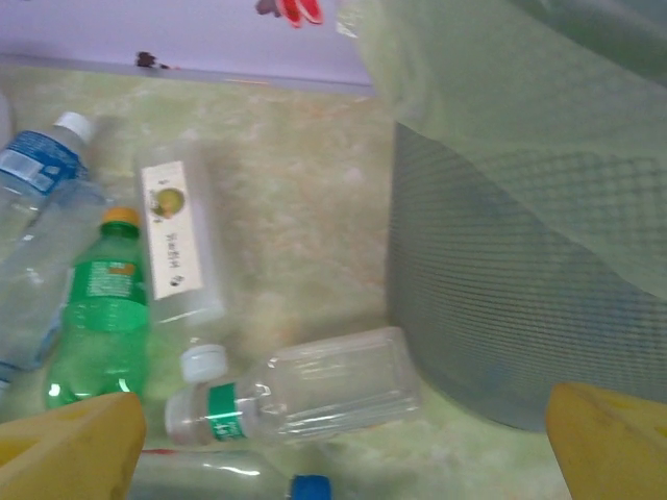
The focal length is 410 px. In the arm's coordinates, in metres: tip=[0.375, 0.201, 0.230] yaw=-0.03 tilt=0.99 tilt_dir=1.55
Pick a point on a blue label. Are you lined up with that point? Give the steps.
Blue label: at (33, 158)
Spot straight below the gripper: (352, 469)
Offset right in the image ≈ -0.262 m
Offset up in the image ≈ 0.232 m
Image right, in the arm's axes = (cos(yaw), sin(yaw)) = (cos(-0.03), sin(-0.03)) = (1.000, -0.030)
Image up, in the arm's axes = (-sin(yaw), cos(yaw)) = (0.030, 1.000)
Move = offset right × image right + offset up × image up = -0.262 × (1.000, -0.030) + 0.232 × (0.030, 1.000) = (-0.255, 0.240) m
New position = tip + move = (0.375, 0.201) + (-0.255, 0.240) = (0.120, 0.441) m
Length of the move = √((-0.255)² + 0.240²) = 0.350 m
Lined up (within 0.02 m)? 0.350 ≥ 0.02, so no
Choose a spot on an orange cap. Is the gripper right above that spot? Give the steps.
Orange cap: at (119, 214)
Spot straight below the gripper: (352, 469)
Offset right in the image ≈ -0.185 m
Offset up in the image ≈ 0.186 m
Image right, in the arm's axes = (cos(yaw), sin(yaw)) = (cos(-0.03), sin(-0.03)) = (1.000, -0.030)
Image up, in the arm's axes = (-sin(yaw), cos(yaw)) = (0.030, 1.000)
Move = offset right × image right + offset up × image up = -0.185 × (1.000, -0.030) + 0.186 × (0.030, 1.000) = (-0.179, 0.192) m
New position = tip + move = (0.375, 0.201) + (-0.179, 0.192) = (0.196, 0.393) m
Length of the move = √((-0.179)² + 0.192²) = 0.262 m
Lined up (within 0.02 m)? 0.262 ≥ 0.02, so no
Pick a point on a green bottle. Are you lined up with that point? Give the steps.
Green bottle: at (100, 356)
Spot straight below the gripper: (352, 469)
Offset right in the image ≈ -0.161 m
Offset up in the image ≈ 0.064 m
Image right, in the arm's axes = (cos(yaw), sin(yaw)) = (cos(-0.03), sin(-0.03)) = (1.000, -0.030)
Image up, in the arm's axes = (-sin(yaw), cos(yaw)) = (0.030, 1.000)
Move = offset right × image right + offset up × image up = -0.161 × (1.000, -0.030) + 0.064 × (0.030, 1.000) = (-0.159, 0.069) m
New position = tip + move = (0.375, 0.201) + (-0.159, 0.069) = (0.216, 0.270) m
Length of the move = √((-0.159)² + 0.069²) = 0.173 m
Lined up (within 0.02 m)? 0.173 ≥ 0.02, so no
